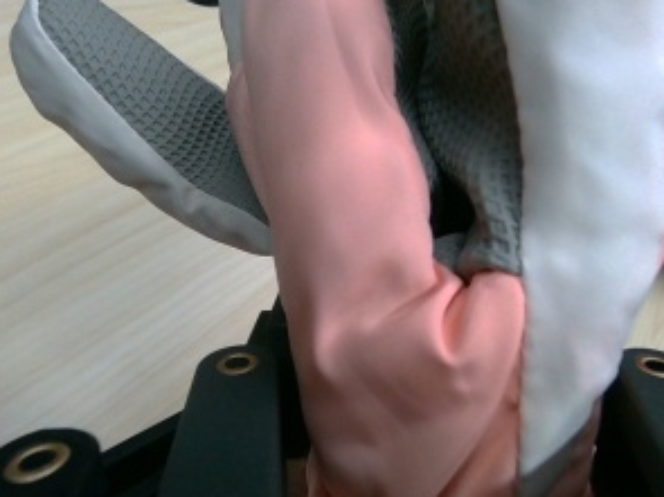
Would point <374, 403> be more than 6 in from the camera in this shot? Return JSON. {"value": false}
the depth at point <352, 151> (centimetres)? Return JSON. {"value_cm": 7}
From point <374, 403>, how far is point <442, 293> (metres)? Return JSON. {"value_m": 0.02}
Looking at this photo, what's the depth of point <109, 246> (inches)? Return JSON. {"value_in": 10}
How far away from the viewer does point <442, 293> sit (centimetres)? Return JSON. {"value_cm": 7}
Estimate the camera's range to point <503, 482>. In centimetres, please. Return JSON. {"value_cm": 7}
